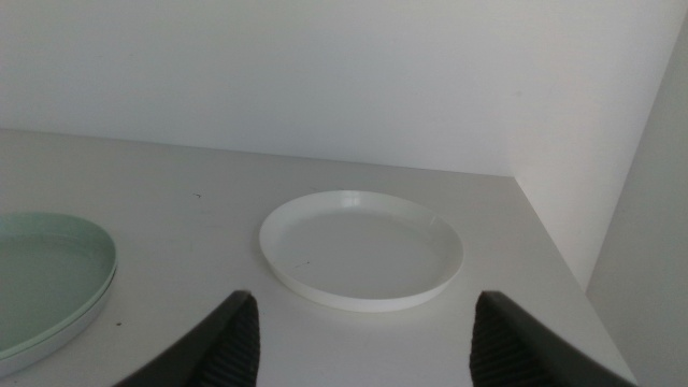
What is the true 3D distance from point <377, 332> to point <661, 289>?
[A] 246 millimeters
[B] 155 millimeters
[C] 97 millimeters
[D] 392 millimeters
D

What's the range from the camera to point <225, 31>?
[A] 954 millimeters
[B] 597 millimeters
B

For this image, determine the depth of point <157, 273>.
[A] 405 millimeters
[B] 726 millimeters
A

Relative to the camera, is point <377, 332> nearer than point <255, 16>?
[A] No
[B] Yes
B

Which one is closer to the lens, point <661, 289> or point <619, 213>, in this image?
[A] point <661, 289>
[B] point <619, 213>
A

